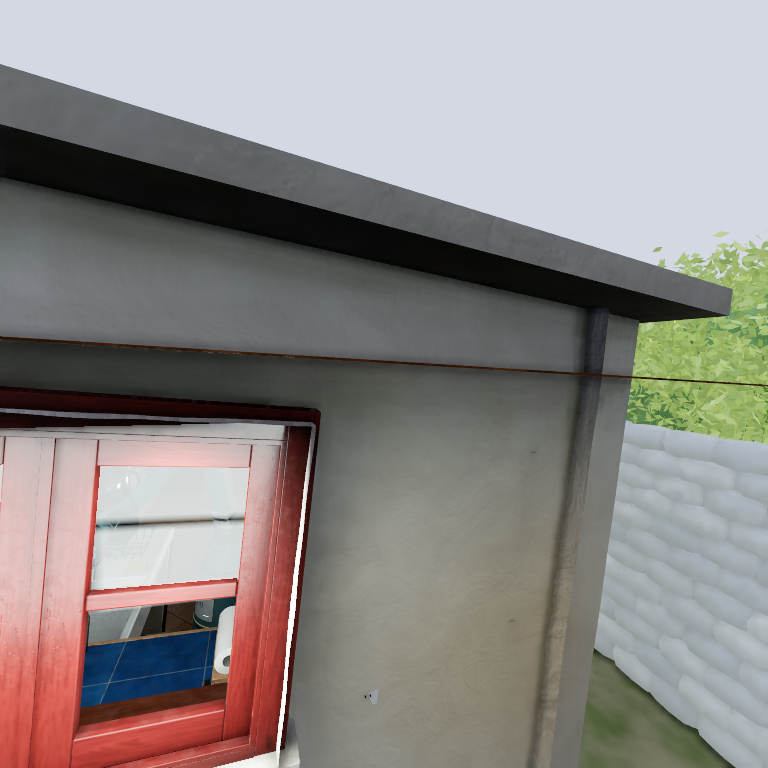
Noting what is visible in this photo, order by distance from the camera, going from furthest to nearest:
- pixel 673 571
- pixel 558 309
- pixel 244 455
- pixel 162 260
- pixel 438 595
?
pixel 673 571 → pixel 558 309 → pixel 438 595 → pixel 162 260 → pixel 244 455

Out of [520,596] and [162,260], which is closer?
[162,260]

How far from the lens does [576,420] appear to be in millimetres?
1550

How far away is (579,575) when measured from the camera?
1624 mm

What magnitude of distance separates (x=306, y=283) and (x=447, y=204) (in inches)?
18.37

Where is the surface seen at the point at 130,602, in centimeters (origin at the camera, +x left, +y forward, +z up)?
(57.1, 83.0, -49.2)

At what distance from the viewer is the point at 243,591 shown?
910 millimetres

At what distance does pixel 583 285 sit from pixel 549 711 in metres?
1.724

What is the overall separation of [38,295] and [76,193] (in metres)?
0.270

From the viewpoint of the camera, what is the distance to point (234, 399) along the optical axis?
108.3cm

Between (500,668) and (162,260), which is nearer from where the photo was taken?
(162,260)

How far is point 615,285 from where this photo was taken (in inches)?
46.06

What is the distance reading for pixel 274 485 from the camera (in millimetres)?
917

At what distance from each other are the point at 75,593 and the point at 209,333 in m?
0.667

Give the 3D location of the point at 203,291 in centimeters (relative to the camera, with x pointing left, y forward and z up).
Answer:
(50.7, 103.5, 26.0)

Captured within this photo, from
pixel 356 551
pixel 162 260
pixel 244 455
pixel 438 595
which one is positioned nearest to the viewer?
pixel 244 455

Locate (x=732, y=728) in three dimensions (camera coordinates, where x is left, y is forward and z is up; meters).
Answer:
(-2.180, 2.303, -2.155)

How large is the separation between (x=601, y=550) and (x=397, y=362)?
1.489 meters

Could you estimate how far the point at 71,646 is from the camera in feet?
2.603

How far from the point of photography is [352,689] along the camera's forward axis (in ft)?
4.206

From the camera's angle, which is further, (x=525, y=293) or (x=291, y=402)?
(x=525, y=293)

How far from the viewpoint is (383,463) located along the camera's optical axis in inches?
49.58

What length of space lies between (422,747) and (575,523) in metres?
1.039
